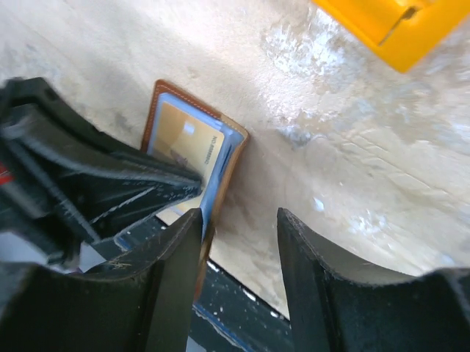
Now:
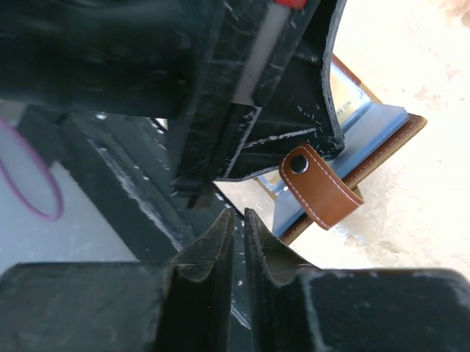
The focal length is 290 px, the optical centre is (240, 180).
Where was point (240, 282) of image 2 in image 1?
[221, 309]
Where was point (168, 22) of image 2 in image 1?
out of view
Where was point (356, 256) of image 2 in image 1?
hidden
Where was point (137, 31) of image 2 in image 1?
out of view
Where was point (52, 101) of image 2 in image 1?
moved
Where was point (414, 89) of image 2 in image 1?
[293, 115]
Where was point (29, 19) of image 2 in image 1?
out of view
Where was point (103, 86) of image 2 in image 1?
out of view
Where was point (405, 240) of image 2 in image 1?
hidden
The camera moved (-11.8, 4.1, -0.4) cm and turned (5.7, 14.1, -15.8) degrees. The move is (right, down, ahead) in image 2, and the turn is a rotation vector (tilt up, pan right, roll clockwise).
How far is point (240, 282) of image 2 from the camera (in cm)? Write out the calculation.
Match in image 1: (221, 309)
Lens distortion: small
With the camera's turn undone = (221, 309) rotated by (-5.7, -14.1, 15.8) degrees = (101, 333)
Shift in x = 101 - 240 = -139 px
Pixels from centre = 101 - 240 = -139 px
Depth = (focal length * move right - pixels from centre * move ahead) / shift = (290 * (-11.8) - (-139) * (-0.4)) / (-139) = (-3422 - 55.6) / (-139) = -3477.6 / (-139) = 25.0 cm
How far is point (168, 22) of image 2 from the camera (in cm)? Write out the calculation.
Match in image 1: out of view, so can't triangulate
Depth by eye: about 7.2 cm
